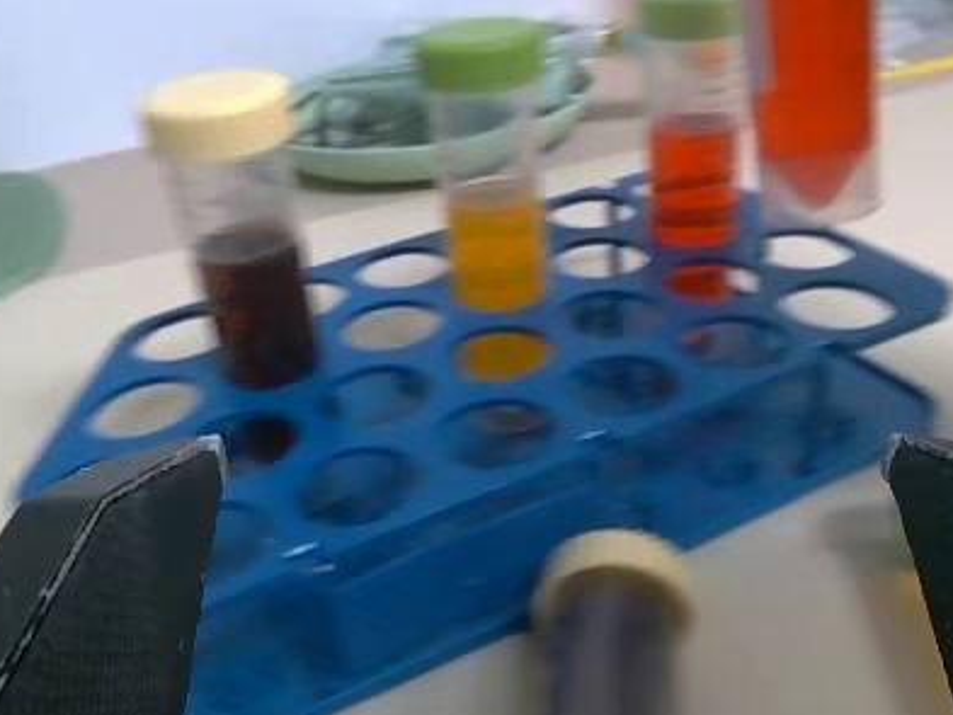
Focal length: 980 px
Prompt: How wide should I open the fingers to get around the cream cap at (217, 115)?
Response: 33 mm

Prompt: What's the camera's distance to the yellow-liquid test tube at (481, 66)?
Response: 238 mm

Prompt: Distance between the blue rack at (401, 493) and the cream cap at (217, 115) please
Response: 92 mm

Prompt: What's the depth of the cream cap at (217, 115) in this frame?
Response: 213 mm

